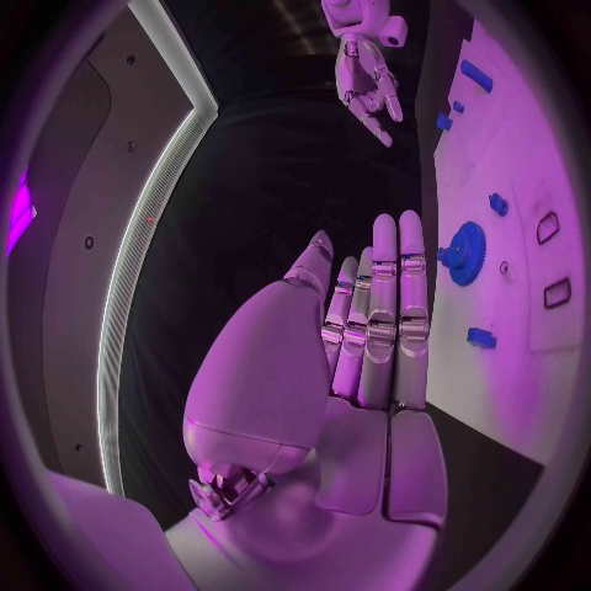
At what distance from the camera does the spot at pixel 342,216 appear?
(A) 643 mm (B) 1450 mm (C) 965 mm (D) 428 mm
(A)
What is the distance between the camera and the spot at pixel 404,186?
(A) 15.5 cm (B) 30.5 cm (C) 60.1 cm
(C)
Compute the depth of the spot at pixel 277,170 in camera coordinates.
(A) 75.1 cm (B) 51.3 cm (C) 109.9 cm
(A)
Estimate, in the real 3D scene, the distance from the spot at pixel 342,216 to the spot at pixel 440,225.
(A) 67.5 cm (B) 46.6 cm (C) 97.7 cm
(B)
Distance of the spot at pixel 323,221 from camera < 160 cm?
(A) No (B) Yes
(B)
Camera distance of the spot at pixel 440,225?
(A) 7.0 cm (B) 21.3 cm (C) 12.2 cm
(B)
